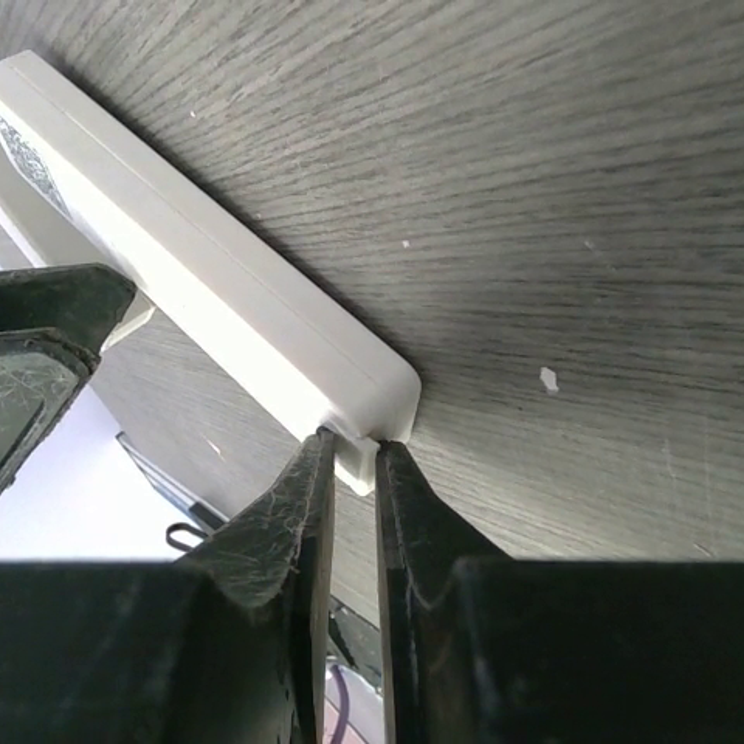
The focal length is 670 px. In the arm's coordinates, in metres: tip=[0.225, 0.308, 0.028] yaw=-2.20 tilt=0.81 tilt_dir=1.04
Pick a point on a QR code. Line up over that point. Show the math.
QR code: at (25, 158)
Where the gripper would land: (411, 404)
Gap right in the picture ≈ -0.123 m
Gap up in the picture ≈ 0.016 m
Picture right, in the arm's axes = (cos(yaw), sin(yaw)) = (cos(-2.20), sin(-2.20)) = (-0.589, -0.808)
Picture up, in the arm's axes = (-sin(yaw), cos(yaw)) = (0.808, -0.589)
Move = gap right × picture right + gap up × picture up = -0.123 × (-0.589, -0.808) + 0.016 × (0.808, -0.589) = (0.085, 0.090) m
Goal = tip + move = (0.225, 0.308) + (0.085, 0.090) = (0.310, 0.398) m
Length of the move = √(0.085² + 0.090²) = 0.124 m
Lined up before moving (within 0.02 m)? 0.124 ≥ 0.02, so no
